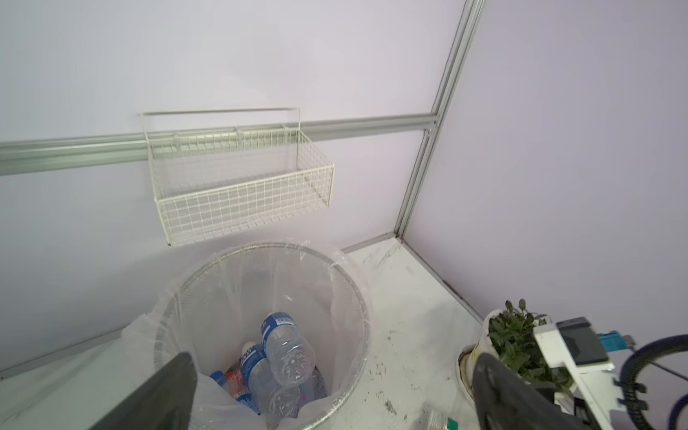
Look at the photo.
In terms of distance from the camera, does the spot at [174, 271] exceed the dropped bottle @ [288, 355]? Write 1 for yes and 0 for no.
1
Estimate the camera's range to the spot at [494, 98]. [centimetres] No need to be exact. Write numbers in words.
Sixty-seven centimetres
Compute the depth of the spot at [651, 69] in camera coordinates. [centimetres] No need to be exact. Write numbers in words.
Forty-six centimetres
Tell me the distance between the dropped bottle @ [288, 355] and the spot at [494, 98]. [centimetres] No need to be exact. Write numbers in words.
Sixty-nine centimetres
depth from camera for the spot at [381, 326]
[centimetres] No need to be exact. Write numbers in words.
Seventy centimetres
